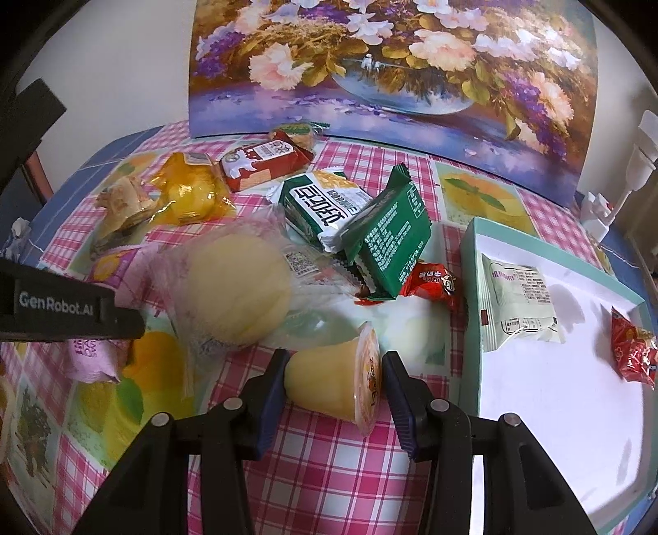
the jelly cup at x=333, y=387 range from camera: 9.0cm
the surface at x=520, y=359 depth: 12.4cm
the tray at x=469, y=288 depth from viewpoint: 13.4cm
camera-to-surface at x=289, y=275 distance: 12.3cm
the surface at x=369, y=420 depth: 9.3cm
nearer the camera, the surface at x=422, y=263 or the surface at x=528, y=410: The surface at x=528, y=410
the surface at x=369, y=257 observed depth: 12.1cm
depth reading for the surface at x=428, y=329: 14.0cm
